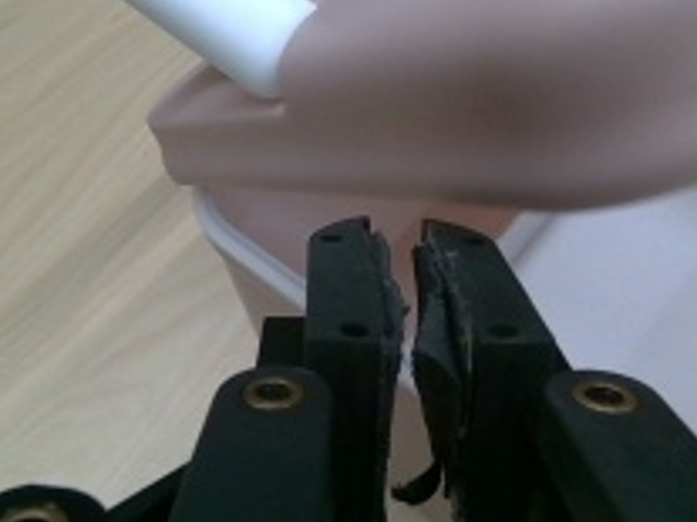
For this photo, is the surface at x=510, y=304 or the surface at x=52, y=200 closer to the camera? Tell me briefly.
Answer:
Closer: the surface at x=510, y=304
which is deeper the surface at x=560, y=227 or the surface at x=126, y=254
Answer in a sentence.
Answer:
My answer is the surface at x=126, y=254.
farther from camera: the surface at x=577, y=513 than the surface at x=210, y=358?
Answer:
No.
Guess how far the surface at x=126, y=426 is from the lens. Tell me briefly.
Answer:
Somewhere near 11.8 in.
If I drew a straight line from the surface at x=126, y=426 to the surface at x=560, y=227, how long would it be? Answer in a sentence.
Answer:
I get 7.6 in.
